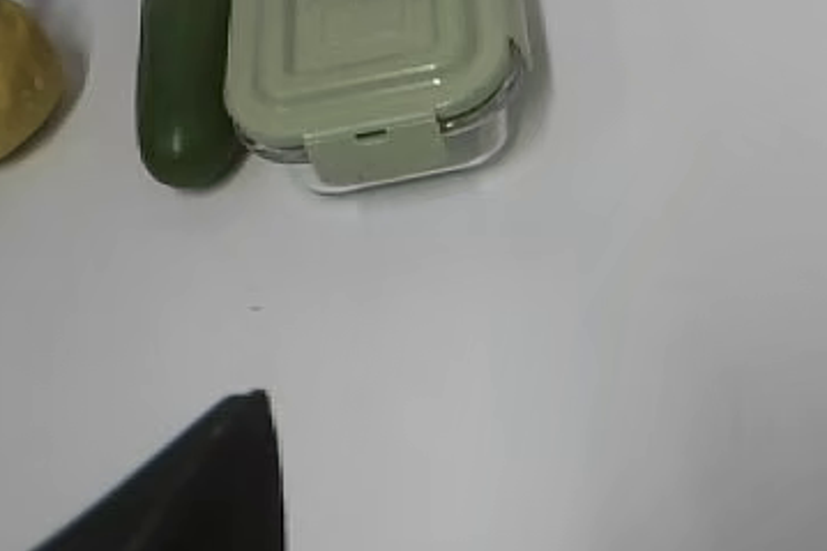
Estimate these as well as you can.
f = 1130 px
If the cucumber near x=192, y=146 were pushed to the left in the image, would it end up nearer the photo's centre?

No.

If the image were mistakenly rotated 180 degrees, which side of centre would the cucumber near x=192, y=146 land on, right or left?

Right.

